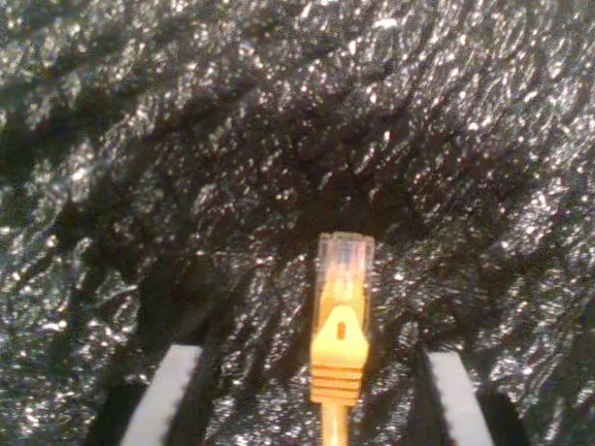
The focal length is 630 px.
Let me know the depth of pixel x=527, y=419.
Approximately 15.9 cm
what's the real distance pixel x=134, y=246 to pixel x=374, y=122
Approximately 5.6 cm
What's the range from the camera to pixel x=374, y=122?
Approximately 12.9 cm
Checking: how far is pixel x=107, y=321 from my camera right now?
Approximately 13.9 cm
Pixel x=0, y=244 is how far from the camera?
Approximately 13.0 cm
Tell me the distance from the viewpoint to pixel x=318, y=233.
Approximately 13.6 cm
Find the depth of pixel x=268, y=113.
Approximately 12.6 cm
